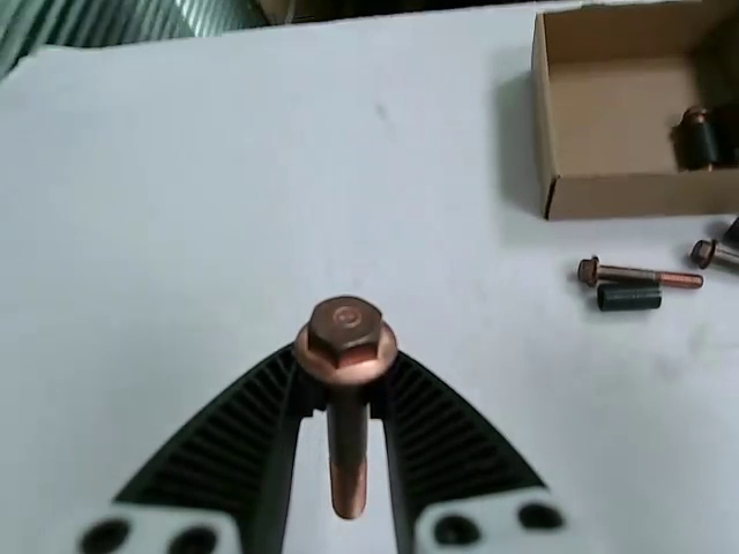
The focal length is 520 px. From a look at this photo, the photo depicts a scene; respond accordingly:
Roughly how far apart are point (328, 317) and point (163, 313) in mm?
320

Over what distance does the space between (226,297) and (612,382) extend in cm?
27.3

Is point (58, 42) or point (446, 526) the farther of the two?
point (58, 42)

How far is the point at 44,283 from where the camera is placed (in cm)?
43.2

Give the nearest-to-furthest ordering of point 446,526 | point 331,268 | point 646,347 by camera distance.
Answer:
1. point 446,526
2. point 646,347
3. point 331,268

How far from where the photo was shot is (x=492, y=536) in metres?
0.070

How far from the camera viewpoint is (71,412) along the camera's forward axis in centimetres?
37.4

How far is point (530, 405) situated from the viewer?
1.054 feet

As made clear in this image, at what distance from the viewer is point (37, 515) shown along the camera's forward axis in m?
0.344

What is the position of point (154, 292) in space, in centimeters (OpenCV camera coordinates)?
(-16.9, 1.3, 40.9)

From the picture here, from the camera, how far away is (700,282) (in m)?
0.330

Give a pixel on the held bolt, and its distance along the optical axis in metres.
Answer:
(343, 341), 0.112 metres

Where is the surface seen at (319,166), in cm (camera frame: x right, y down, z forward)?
(-4.3, -9.2, 43.7)

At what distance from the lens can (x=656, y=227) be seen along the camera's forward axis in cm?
36.0

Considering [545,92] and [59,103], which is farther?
[59,103]

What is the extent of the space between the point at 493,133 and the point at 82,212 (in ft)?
1.177

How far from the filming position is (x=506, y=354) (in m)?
0.338

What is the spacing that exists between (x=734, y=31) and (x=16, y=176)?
0.623 meters
